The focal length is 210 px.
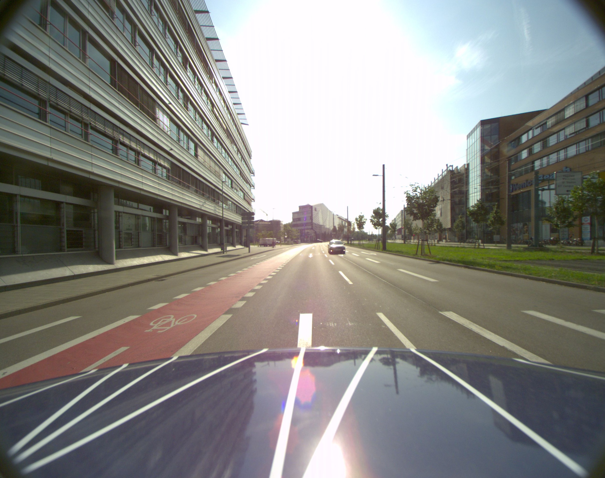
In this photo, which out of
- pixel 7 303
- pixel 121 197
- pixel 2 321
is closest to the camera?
pixel 2 321

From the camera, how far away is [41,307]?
572 cm

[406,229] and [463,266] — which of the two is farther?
[406,229]

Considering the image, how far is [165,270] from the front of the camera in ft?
40.1

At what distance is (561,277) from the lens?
7.70m

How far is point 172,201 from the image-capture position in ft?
50.8

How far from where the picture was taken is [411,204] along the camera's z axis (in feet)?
52.8

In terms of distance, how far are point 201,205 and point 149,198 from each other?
267 inches

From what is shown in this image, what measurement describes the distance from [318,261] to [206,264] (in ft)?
26.8

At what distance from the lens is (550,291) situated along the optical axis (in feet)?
19.7

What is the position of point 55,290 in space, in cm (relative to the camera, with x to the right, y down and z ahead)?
(-874, 172, 747)

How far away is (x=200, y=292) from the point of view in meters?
7.44

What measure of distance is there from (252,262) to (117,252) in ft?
28.1

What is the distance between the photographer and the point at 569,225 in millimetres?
27139

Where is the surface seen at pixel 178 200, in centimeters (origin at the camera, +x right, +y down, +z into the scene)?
(-947, -308, 1603)

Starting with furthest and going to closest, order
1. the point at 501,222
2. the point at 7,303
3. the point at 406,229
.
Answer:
the point at 406,229, the point at 501,222, the point at 7,303

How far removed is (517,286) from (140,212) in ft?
61.1

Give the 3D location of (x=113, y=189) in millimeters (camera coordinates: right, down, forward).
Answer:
(-9501, -2586, 10597)

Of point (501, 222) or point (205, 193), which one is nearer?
point (205, 193)

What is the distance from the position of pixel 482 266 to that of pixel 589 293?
5.27 meters

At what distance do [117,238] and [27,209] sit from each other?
3.96 metres

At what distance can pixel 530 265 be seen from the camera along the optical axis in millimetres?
12200

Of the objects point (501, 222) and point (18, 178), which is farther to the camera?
point (501, 222)
